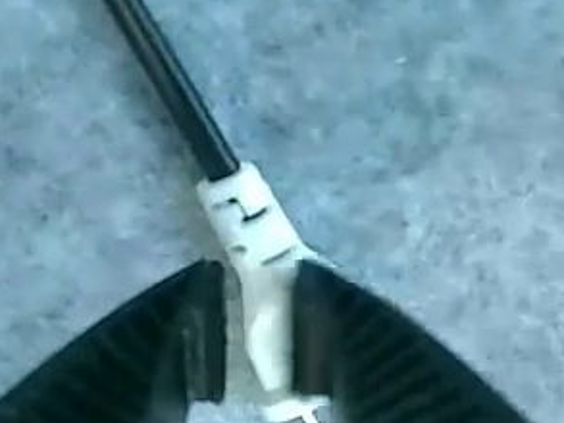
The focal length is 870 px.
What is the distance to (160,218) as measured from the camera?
133mm

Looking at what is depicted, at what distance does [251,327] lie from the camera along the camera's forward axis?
0.125 metres

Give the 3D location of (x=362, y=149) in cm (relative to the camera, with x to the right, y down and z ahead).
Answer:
(1.2, -0.9, 12.7)

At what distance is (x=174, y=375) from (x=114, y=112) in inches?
1.51

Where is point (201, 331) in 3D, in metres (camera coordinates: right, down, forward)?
(-0.011, 0.016, 0.116)

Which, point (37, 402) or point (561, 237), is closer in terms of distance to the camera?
point (37, 402)

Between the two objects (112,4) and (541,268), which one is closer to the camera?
(112,4)

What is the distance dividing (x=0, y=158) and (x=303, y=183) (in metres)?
0.044

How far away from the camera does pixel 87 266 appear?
13.7 centimetres

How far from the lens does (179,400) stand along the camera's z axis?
11.3cm

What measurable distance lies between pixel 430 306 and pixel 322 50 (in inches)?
1.86

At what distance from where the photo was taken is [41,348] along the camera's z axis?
14.4 cm

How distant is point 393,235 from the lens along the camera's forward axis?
0.135 metres

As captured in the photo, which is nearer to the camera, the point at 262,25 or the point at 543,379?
the point at 262,25

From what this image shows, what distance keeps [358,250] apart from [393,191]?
12 mm

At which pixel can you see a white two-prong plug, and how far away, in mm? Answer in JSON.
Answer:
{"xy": [243, 212], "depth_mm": 127}

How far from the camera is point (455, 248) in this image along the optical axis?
0.136m

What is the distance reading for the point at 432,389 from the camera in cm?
10.0
